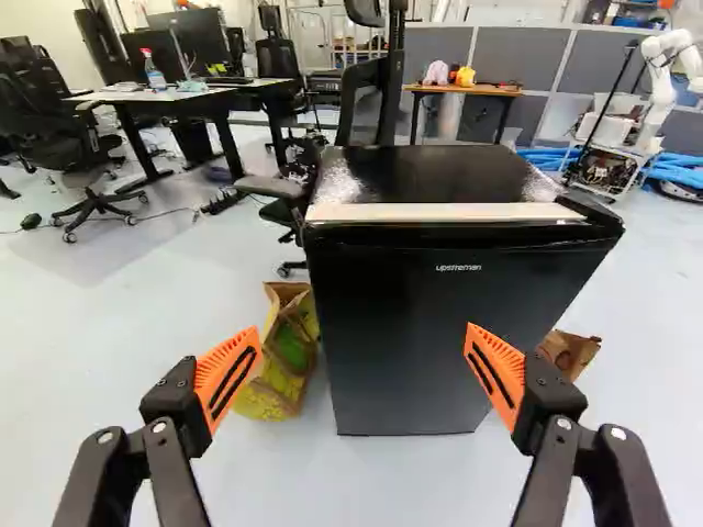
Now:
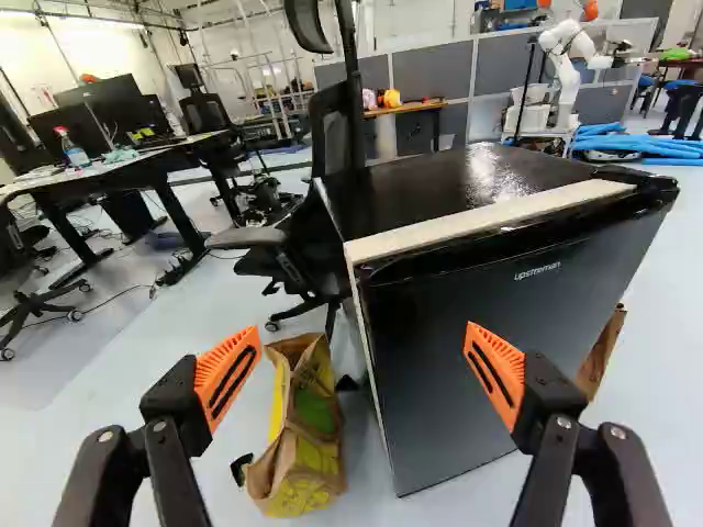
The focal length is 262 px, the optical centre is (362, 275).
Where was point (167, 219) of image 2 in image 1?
[224, 154]
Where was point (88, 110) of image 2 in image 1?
[172, 37]
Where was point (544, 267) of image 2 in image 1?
[465, 266]
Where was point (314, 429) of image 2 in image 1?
[287, 361]
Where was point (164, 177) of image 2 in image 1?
[226, 114]
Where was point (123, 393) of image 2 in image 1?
[155, 293]
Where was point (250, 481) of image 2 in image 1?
hidden
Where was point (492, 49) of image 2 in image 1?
[588, 45]
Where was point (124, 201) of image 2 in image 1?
[191, 129]
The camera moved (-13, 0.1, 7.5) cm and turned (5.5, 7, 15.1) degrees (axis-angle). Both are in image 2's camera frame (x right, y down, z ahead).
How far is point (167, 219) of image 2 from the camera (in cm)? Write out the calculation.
Match in image 1: (224, 154)
Lens distortion: small
Corrected for the turn = (224, 154) rotated by (-5.5, -7, -15.1) degrees = (160, 220)
Parallax in x = 160 − 167 = -7 px, too small to triangulate
Depth ≈ 297.8 cm
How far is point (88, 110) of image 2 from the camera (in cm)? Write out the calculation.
Match in image 1: (172, 37)
Lens distortion: too large to triangulate
Depth ≈ 137.1 cm
